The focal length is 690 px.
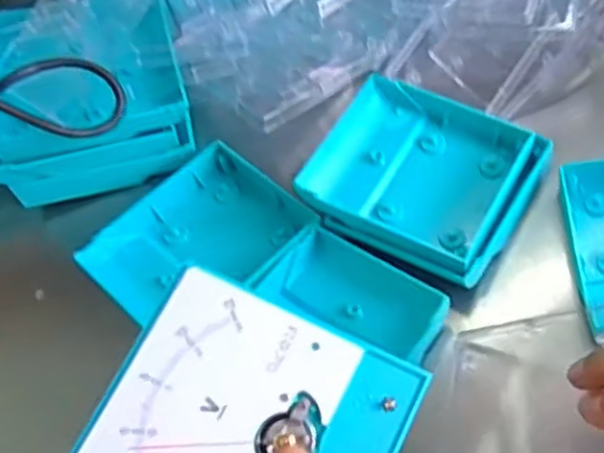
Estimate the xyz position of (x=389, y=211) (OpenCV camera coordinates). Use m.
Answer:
(0.054, -0.009, 0.418)

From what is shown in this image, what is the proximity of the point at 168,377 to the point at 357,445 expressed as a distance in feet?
0.261

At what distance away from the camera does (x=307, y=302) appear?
1.373 feet

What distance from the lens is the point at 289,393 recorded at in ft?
0.942

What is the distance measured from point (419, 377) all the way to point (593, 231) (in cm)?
17.3

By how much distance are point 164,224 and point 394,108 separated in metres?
0.165

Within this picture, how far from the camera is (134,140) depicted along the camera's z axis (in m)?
0.493

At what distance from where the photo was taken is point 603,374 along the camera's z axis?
10.65 inches

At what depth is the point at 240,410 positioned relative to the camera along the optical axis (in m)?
0.288

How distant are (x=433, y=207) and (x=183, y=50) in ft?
0.682

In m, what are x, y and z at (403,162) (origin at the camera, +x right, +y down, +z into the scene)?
(0.066, -0.040, 0.436)

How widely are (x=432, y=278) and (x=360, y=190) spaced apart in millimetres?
72

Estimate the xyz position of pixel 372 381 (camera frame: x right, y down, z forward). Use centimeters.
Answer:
(3.0, 6.5, 28.8)

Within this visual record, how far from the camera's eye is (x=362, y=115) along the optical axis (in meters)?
0.451

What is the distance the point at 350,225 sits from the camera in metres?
0.413

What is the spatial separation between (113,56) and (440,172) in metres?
0.230

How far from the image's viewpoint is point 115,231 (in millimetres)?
476

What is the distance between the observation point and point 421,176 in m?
0.431
